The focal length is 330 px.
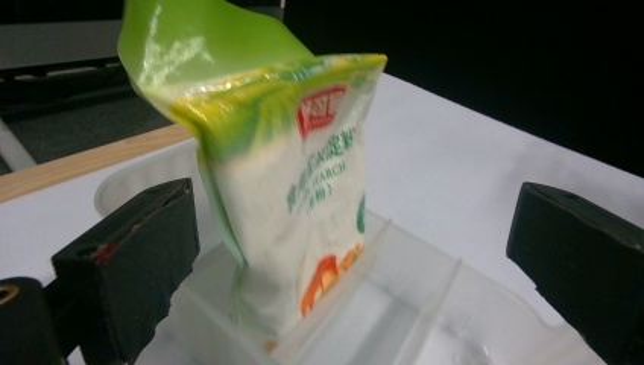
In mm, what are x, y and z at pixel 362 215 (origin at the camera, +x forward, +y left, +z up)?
(208, -25, -20)

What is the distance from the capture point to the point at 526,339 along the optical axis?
22.0 centimetres

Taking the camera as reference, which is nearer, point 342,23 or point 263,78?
point 263,78

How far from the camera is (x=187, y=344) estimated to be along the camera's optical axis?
0.192 metres

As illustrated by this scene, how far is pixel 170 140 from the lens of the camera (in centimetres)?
37.8

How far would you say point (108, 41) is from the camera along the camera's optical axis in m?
1.465

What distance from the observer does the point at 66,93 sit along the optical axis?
162.0 centimetres

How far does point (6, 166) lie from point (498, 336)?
5.202 feet

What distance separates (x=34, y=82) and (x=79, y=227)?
179.3 centimetres

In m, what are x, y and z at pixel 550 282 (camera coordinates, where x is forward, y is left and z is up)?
(0.076, -0.053, -0.023)

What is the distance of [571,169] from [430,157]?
0.229 m

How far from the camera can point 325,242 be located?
0.594ft

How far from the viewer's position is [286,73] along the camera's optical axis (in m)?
0.116

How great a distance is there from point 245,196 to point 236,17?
0.065m

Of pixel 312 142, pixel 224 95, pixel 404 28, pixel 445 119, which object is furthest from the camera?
pixel 404 28

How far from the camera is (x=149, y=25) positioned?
96 mm

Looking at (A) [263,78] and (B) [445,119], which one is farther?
(B) [445,119]

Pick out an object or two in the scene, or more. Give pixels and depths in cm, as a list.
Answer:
- container [424,320]: 23.9 cm
- low divider [410,263]: 23.9 cm
- pouch [296,212]: 13.7 cm
